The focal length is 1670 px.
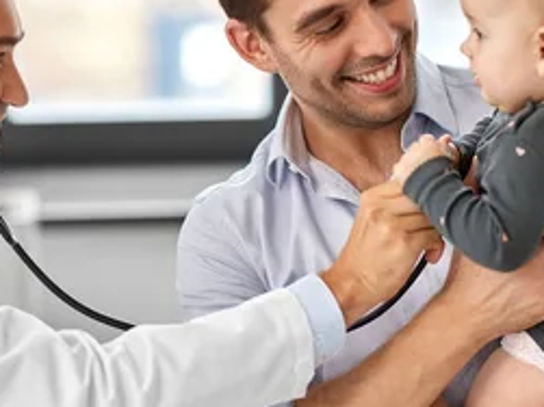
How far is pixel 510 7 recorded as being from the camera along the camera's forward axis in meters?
1.46

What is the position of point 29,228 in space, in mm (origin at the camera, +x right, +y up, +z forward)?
(-434, -45, 2969)

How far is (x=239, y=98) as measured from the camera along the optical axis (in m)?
3.42

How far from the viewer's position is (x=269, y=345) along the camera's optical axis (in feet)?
4.72

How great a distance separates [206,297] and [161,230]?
52.8 inches

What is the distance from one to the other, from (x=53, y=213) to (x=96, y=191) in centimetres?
19

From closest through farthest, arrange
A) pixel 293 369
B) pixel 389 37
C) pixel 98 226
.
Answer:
1. pixel 293 369
2. pixel 389 37
3. pixel 98 226

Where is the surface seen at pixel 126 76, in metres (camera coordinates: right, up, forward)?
(-0.30, 0.26, 3.40)

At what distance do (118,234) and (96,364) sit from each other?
1.66m

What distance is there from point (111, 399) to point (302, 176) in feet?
1.51

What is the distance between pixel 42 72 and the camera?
11.1ft

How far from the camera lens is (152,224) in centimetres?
307

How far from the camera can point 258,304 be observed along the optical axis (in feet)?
4.80

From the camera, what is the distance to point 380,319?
1.71 m

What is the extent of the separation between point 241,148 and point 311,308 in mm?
1887

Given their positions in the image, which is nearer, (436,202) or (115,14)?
(436,202)

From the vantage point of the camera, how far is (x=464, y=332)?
1549mm

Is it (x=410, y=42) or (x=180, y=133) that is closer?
(x=410, y=42)

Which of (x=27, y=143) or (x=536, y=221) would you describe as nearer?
(x=536, y=221)

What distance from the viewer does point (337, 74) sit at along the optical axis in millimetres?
1757

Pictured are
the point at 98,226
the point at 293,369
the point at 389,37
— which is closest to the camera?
the point at 293,369

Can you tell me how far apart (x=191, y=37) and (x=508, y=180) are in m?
2.00

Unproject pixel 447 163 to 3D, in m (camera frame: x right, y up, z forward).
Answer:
(0.16, 0.04, 1.50)
